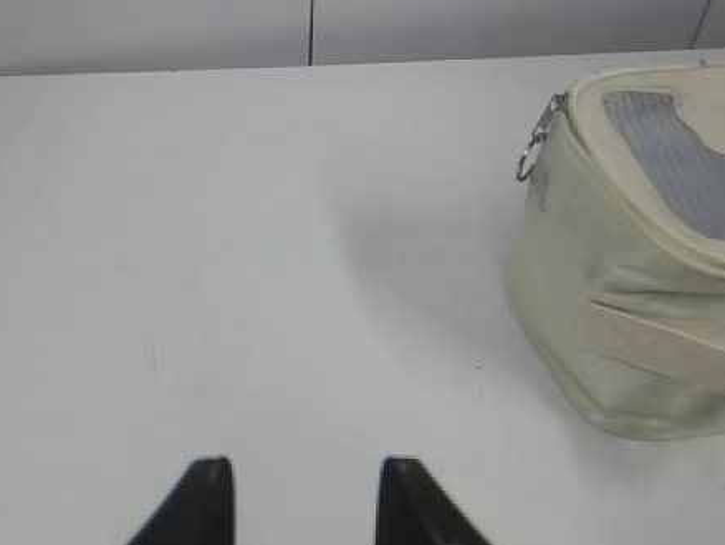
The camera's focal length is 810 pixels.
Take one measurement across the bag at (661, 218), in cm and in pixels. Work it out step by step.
Actual size ≈ 20.4 cm
Endpoints: (661, 67), (661, 439)
Size in pixels = 439 - 67 = 372 px
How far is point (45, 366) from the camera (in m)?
0.49
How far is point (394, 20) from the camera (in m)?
0.76
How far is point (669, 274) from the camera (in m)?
0.37
